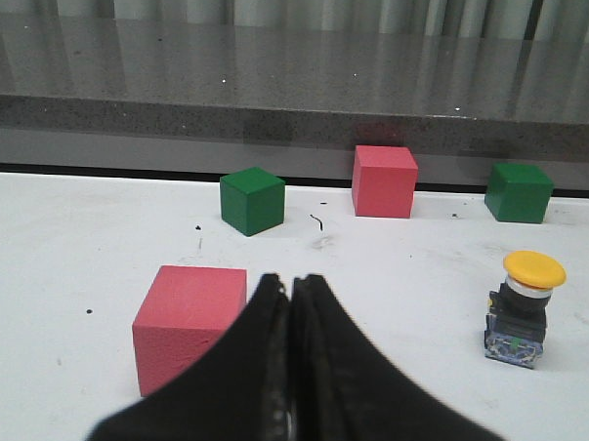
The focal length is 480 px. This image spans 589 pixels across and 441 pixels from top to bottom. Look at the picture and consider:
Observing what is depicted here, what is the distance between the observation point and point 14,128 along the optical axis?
1.848 ft

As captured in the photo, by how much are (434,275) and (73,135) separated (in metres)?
0.434

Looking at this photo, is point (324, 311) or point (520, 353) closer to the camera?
point (324, 311)

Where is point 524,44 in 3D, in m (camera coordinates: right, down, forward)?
(0.504, -0.387, 1.041)

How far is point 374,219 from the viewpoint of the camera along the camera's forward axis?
0.520 m

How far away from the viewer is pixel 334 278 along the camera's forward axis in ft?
1.395

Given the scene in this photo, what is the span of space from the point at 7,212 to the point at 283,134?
0.996 feet

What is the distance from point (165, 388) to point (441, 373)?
30.3cm

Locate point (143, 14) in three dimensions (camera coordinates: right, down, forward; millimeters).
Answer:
(-350, -478, 1100)

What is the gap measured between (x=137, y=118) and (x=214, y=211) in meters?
0.146

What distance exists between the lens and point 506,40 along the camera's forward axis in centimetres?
107.5

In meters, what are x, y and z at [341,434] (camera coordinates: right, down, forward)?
(0.006, 0.028, 0.065)

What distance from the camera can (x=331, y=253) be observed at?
0.460 m

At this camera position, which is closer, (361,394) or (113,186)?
(361,394)

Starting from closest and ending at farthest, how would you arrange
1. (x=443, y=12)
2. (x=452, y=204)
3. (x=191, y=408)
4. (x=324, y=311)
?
(x=191, y=408) < (x=324, y=311) < (x=452, y=204) < (x=443, y=12)

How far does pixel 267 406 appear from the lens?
0.216 feet

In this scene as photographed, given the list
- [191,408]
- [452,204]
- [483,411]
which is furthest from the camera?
[452,204]

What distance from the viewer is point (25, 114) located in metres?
0.553

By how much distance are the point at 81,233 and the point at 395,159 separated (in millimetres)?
328

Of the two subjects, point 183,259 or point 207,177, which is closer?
point 183,259

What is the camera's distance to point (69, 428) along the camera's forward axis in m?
0.288

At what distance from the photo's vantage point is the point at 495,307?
338 millimetres

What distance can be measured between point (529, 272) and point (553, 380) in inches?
3.24
